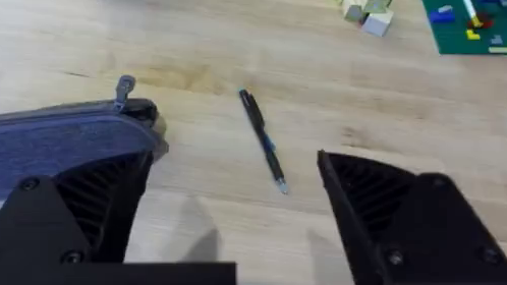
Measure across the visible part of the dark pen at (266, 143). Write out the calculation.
Real span ≈ 14.4 cm
Endpoints: (244, 89), (287, 193)
Span in pixels = √((287 - 244)² + (193 - 89)²) = 113 px
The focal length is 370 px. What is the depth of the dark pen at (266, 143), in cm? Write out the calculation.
Depth = focal length · real span / span in pixels = 370 · 14.4 / 113 = 47.2 cm
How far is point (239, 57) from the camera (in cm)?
52.2
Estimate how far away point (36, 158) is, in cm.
37.4
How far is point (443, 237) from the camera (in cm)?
11.4
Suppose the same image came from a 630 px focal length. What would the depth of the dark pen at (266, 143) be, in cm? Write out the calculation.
Depth = focal length · real span / span in pixels = 630 · 14.4 / 113 = 80.3 cm
